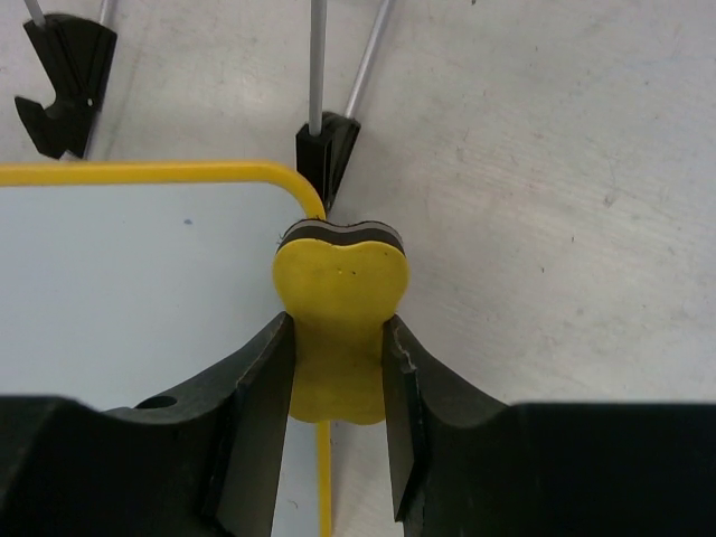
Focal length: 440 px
| viewer distance to the point at column 336, row 112 | 20.7 cm |
| which farther the point at column 331, row 216 or the point at column 580, row 165 | the point at column 331, row 216 |
| the point at column 195, row 351 or the point at column 503, row 133 in front | the point at column 195, row 351 |
